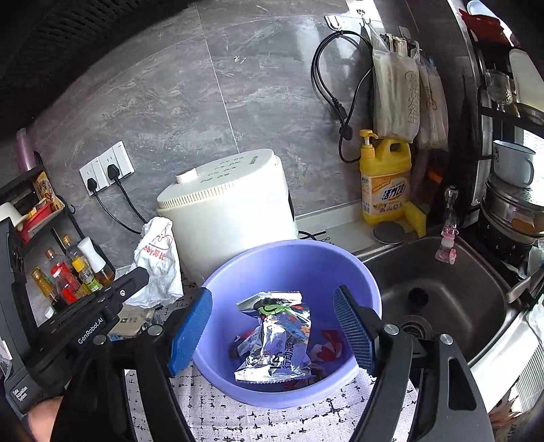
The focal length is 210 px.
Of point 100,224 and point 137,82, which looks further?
point 100,224

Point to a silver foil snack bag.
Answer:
[275,343]

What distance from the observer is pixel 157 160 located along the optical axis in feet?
1.367

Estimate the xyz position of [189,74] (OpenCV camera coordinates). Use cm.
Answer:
(-17.6, -34.2, 32.7)

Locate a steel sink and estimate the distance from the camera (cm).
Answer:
[442,292], 40.5 cm

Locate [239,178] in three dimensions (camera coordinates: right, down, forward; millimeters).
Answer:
(-39, -66, 243)

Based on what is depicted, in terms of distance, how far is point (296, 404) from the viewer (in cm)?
11.4

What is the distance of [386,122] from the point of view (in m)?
0.366

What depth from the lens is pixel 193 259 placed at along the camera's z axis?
30.0 cm

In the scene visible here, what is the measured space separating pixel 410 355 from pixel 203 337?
0.196 meters

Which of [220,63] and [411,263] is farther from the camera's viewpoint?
[411,263]

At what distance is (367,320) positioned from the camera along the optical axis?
3.18 inches

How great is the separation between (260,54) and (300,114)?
169mm

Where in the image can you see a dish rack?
[492, 115]

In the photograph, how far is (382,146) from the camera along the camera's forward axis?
0.403 meters

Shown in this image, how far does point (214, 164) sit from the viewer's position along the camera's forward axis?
1.223 ft

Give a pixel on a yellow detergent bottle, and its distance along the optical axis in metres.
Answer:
(384, 180), 0.427 metres

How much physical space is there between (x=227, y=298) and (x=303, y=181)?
1.129ft

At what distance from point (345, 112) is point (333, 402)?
551mm

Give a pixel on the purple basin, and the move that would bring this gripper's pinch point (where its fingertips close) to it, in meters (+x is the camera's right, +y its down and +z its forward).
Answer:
(340,258), offset (0.077, -0.007, 0.097)

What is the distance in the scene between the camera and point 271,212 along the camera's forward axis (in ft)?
0.899
